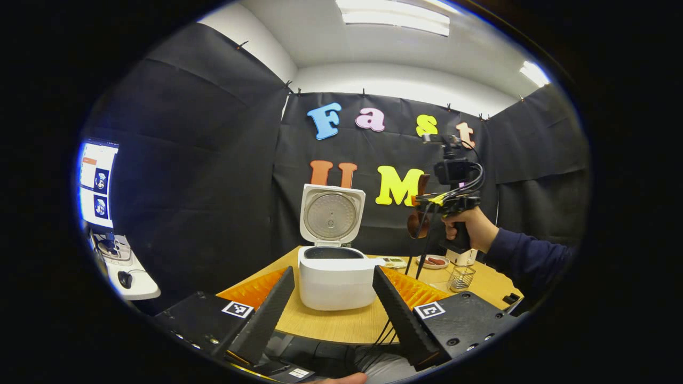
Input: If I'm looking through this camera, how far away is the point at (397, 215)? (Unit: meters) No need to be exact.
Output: 1.09 meters.
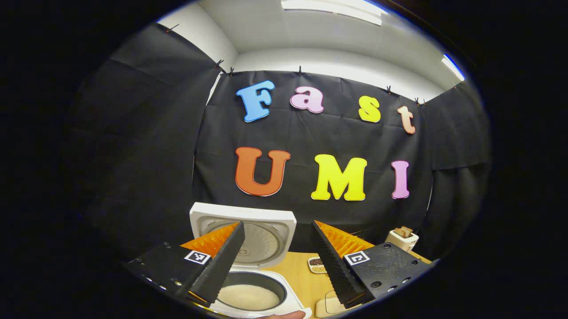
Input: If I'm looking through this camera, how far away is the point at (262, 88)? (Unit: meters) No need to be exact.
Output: 0.86 meters.
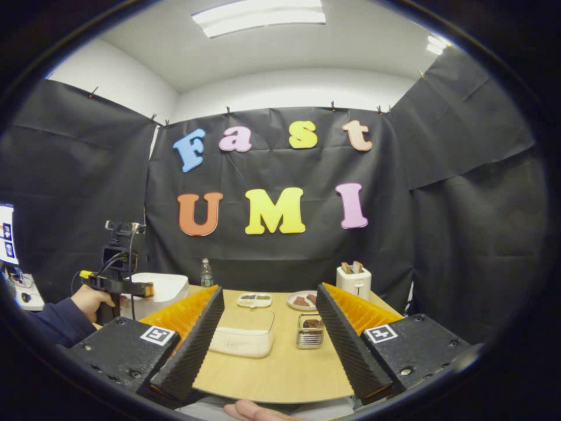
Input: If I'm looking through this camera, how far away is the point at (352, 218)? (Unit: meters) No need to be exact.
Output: 1.04 meters.
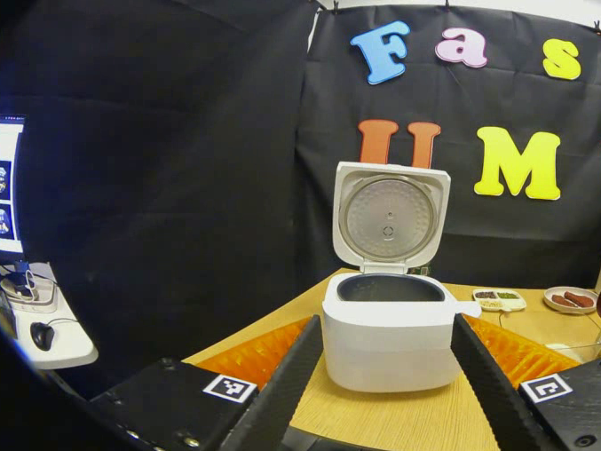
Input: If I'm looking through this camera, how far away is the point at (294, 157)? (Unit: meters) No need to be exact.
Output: 1.11 meters.
